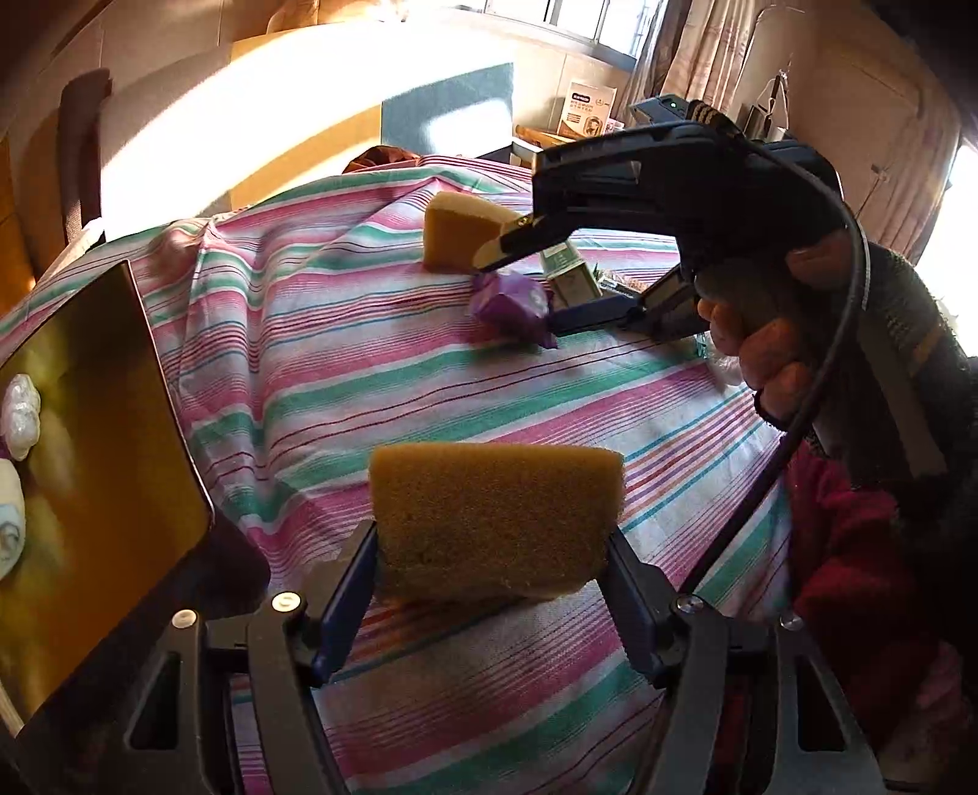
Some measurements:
Q1. Does the purple packet at (511, 302) miss out on being the more distant of it and the yellow-brown sponge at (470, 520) from the lens?
A1. No

Q2. If a second camera were placed far out along the first camera's view direction, facing back at it, which object would it see as closer, the yellow-brown sponge or the purple packet at (511, 302)?
A2. The purple packet

